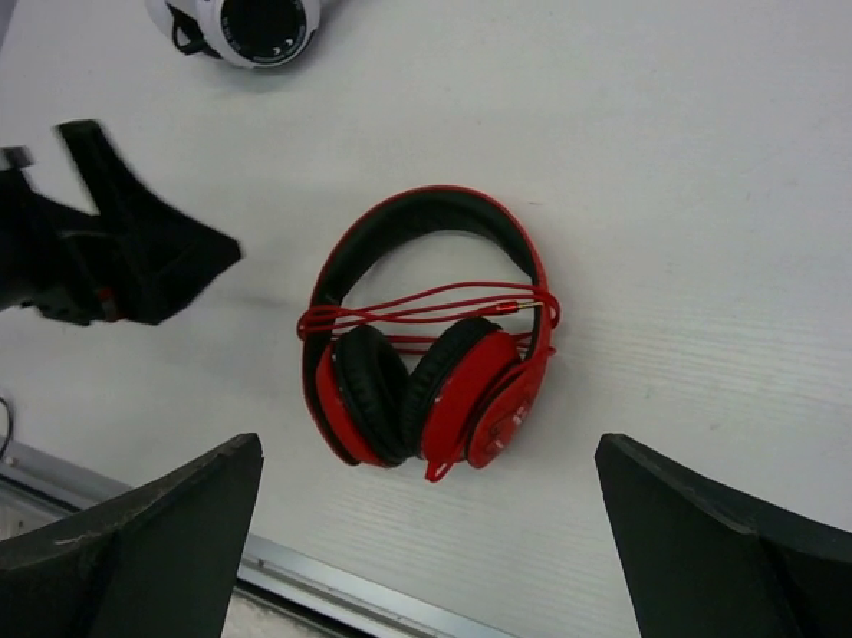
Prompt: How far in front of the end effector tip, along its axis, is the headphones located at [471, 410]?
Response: 9 cm

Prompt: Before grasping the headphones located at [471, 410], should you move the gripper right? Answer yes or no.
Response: yes

